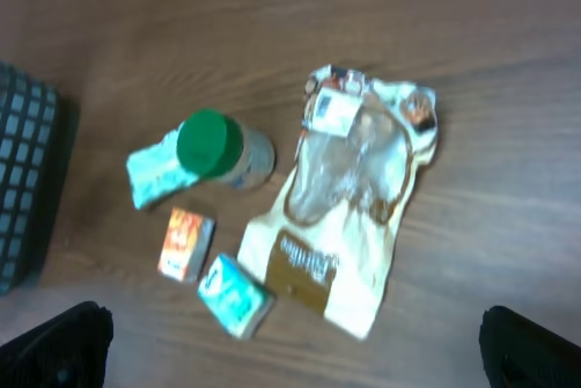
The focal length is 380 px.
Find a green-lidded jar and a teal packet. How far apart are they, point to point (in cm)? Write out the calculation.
Green-lidded jar: pixel (225, 151), depth: about 34.4 cm
Teal packet: pixel (237, 298), depth: about 37.5 cm
Difference across the image: about 14.4 cm
Depth difference = 37.5 - 34.4 = 3.1 cm
Straight-line distance = sqrt(difference across the image^2 + depth difference^2) = sqrt(14.4^2 + 3.1^2) = 14.7 cm
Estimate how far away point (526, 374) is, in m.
0.078
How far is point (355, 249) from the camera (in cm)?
32.2
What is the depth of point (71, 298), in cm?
56.3
